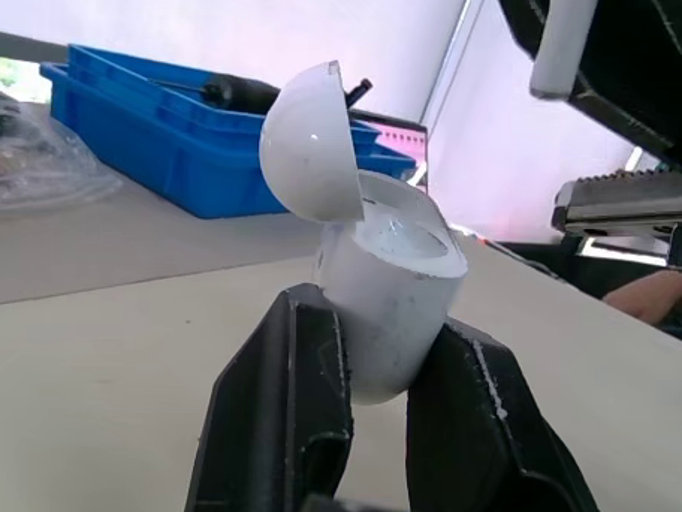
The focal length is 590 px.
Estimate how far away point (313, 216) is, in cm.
8.4
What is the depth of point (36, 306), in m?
0.29
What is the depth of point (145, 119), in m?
0.45
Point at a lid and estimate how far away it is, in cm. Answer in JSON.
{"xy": [308, 160], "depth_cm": 7.8}
